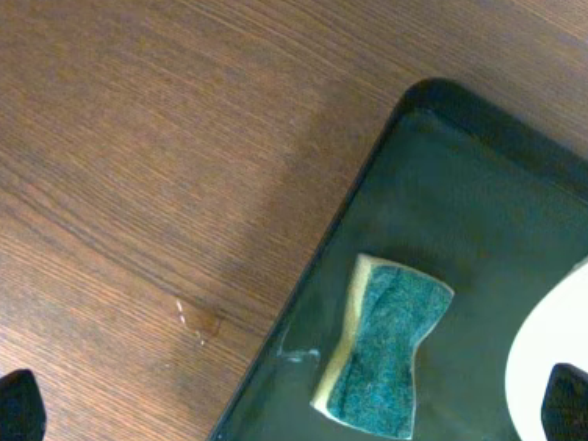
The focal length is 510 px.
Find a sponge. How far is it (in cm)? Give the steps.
Pixel: (397, 302)
Edges: (358, 429), (409, 268)
Apparent size = sqrt((409 - 358)^2 + (429 - 268)^2) = 169 px
True size: about 9.0 cm
Distance from the camera = focal length * true size / apparent size = 510 * 9.0 / 169 = 27.2 cm
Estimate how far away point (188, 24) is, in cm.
31.7
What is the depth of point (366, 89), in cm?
32.1
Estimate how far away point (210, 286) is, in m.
0.301
